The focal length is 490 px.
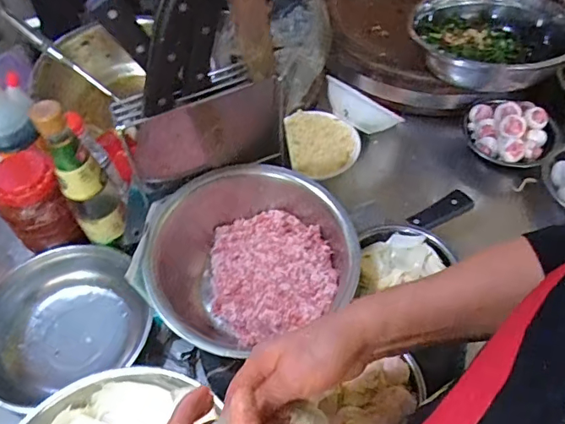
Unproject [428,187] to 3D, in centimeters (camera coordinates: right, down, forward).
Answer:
(23.8, -4.0, 79.4)

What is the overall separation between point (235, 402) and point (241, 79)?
0.320 meters

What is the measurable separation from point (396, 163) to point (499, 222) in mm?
184

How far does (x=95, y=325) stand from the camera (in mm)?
640

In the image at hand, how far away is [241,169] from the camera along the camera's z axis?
596 millimetres

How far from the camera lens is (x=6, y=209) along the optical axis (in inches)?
23.77

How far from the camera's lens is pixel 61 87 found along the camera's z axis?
88.3 centimetres

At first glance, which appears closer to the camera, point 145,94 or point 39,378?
point 145,94

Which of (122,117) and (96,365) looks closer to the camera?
(122,117)

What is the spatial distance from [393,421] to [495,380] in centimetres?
24.3

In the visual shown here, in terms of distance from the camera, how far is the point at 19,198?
1.938 feet

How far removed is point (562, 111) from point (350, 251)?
493 mm

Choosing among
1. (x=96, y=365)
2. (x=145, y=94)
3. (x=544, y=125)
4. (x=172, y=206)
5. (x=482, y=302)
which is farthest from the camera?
(x=544, y=125)

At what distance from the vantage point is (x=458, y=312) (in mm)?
380

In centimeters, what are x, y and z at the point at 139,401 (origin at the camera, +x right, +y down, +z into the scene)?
(-15.8, 20.9, 53.5)

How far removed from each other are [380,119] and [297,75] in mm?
153

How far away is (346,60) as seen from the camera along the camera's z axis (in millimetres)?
842

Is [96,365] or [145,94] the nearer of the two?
[145,94]

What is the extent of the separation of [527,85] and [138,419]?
72.1cm

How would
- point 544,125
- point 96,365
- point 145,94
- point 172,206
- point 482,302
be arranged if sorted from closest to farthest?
1. point 482,302
2. point 145,94
3. point 172,206
4. point 96,365
5. point 544,125

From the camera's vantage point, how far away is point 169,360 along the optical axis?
23.66 inches

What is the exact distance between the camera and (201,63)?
19.27 inches

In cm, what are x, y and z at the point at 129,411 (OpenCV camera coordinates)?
(-16.8, 21.9, 53.2)
